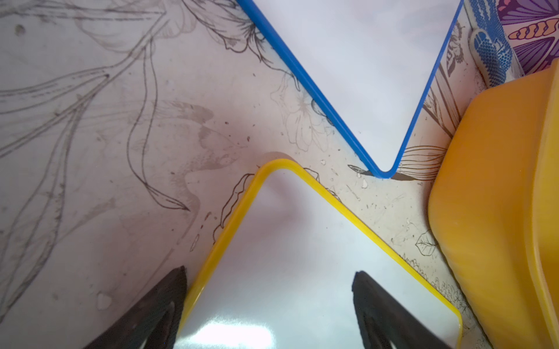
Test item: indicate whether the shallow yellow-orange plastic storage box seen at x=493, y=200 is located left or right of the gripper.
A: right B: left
A: right
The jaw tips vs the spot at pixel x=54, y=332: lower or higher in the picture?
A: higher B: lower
A: higher
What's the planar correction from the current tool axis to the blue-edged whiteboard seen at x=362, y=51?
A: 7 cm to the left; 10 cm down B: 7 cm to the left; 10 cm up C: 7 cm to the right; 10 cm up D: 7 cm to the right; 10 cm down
C: 7 cm to the right; 10 cm up
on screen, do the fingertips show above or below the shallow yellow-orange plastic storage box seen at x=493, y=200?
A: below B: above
A: below
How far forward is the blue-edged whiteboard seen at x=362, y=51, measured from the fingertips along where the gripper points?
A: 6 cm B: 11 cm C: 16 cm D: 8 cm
B: 11 cm
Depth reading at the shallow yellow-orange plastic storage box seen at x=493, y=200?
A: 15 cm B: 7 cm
A: 15 cm
